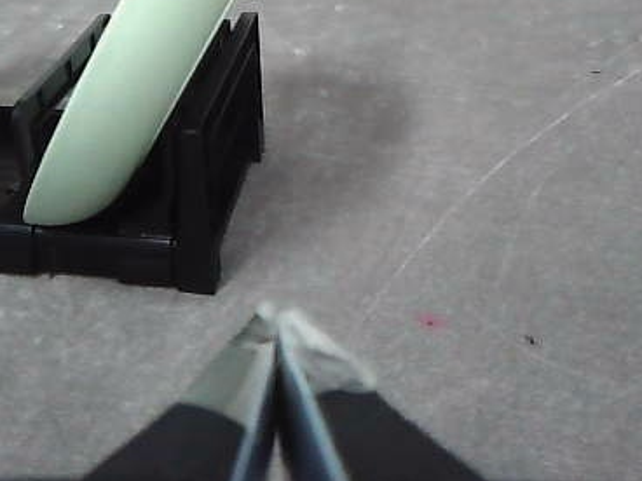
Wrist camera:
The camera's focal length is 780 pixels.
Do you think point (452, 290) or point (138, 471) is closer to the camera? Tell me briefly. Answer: Point (138, 471).
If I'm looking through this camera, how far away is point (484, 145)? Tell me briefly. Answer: The depth is 41.5 cm.
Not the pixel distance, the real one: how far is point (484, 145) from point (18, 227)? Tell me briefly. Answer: They're about 23.5 cm apart.
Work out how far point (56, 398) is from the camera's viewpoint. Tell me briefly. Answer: Maybe 27.7 cm.
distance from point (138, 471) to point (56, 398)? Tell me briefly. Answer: Around 21.2 cm, point to point.
